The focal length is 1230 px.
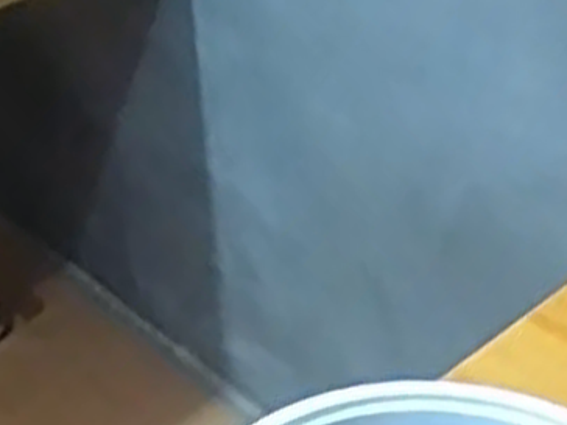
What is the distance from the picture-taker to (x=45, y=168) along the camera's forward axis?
1476mm

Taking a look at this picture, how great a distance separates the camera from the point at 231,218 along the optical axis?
3.522ft

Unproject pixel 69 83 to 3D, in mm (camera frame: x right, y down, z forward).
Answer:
(-246, -149, 1401)

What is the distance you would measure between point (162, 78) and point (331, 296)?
0.23 m

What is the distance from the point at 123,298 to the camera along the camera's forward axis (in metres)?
1.27

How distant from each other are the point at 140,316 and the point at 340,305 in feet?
1.00

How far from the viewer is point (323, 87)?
0.90m

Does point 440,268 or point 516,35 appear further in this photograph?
point 440,268

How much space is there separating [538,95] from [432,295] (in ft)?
0.70

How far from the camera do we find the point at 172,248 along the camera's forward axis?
117.6 centimetres

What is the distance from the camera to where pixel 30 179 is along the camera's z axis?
4.844 feet

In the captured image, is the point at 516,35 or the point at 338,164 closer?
the point at 516,35

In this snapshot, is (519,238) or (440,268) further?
(440,268)

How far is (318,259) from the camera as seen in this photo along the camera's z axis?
1.01 m

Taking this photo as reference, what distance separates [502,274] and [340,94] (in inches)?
6.72

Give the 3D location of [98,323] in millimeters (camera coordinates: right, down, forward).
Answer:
(-193, 116, 1274)

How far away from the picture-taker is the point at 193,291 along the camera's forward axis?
1.18 metres

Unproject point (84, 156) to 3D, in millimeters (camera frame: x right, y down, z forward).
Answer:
(-241, -68, 1483)

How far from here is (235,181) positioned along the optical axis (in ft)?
3.41

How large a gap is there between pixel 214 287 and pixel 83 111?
1.280 ft

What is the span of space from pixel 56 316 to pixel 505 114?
2.206 feet
